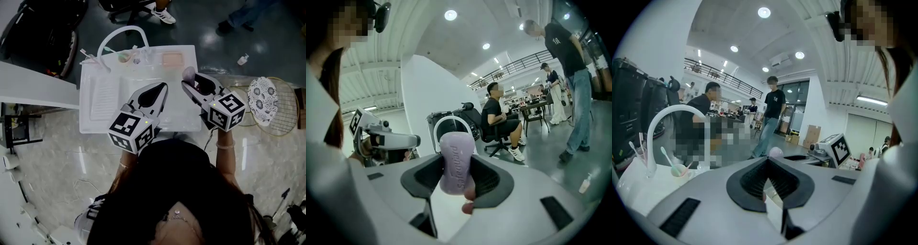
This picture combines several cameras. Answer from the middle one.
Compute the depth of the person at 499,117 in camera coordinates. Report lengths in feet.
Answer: 3.0 feet.
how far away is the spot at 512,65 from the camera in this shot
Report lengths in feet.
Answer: 12.1 feet.
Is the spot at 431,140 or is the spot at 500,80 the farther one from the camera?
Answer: The spot at 500,80.
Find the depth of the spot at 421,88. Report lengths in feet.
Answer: 4.5 feet.
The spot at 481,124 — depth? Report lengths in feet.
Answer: 3.7 feet.
